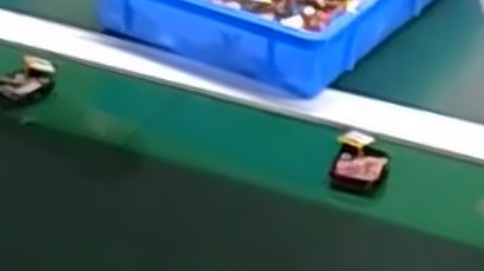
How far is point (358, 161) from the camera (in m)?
0.794
